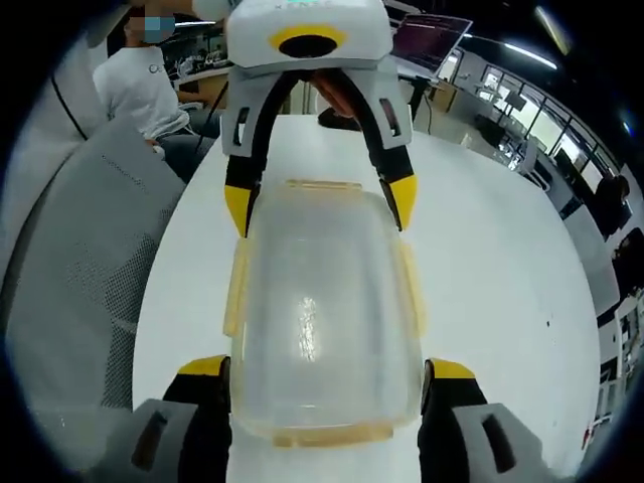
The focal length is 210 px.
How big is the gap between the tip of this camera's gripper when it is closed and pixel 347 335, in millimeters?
29

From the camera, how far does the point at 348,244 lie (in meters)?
0.199

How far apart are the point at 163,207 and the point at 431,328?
36.5 centimetres

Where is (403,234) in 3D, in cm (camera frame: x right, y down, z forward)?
(9.7, -2.6, 24.5)

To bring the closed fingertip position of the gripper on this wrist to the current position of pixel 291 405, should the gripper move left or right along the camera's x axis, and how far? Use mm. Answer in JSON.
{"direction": "left", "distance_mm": 34}

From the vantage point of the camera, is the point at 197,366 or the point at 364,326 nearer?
the point at 197,366

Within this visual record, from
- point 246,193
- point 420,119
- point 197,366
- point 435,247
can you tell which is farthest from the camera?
point 420,119

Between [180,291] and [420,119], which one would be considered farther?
[420,119]

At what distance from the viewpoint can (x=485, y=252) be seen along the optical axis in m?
0.250

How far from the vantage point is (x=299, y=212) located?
0.680 ft

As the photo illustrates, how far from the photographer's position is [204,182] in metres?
0.264

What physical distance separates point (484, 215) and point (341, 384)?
36.0 cm

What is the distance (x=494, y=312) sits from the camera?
0.658ft

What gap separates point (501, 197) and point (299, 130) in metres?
0.470

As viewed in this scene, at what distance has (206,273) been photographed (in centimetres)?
19.5

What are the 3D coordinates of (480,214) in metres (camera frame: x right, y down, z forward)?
(0.277, -0.073, 0.294)

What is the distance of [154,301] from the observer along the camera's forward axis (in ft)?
0.560

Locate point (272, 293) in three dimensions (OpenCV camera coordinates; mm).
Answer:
(-42, 31, 170)

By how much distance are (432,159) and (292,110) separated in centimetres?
172.4

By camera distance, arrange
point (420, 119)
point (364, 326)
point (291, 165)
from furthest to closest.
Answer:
1. point (420, 119)
2. point (291, 165)
3. point (364, 326)

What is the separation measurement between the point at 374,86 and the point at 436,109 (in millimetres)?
4648

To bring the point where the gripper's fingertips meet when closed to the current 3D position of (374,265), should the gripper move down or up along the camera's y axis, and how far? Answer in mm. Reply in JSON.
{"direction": "up", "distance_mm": 47}

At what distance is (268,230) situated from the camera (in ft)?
0.652

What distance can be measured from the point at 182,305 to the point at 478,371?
0.324m

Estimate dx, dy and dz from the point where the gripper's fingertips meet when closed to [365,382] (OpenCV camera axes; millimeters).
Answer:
(19, 37, 4)

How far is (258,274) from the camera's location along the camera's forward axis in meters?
0.178

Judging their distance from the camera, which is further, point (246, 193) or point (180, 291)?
point (180, 291)
